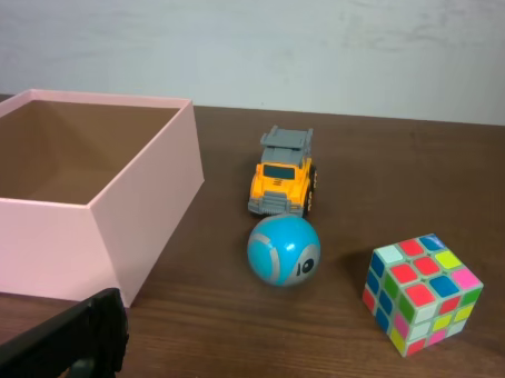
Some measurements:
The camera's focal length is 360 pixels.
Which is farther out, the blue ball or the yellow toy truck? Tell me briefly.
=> I think the yellow toy truck.
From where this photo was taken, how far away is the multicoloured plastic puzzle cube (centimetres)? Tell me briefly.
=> It's roughly 23.9 centimetres from the lens.
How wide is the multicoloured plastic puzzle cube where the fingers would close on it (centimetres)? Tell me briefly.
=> Something like 7.5 centimetres.
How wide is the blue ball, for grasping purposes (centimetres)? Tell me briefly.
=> Roughly 5.7 centimetres.
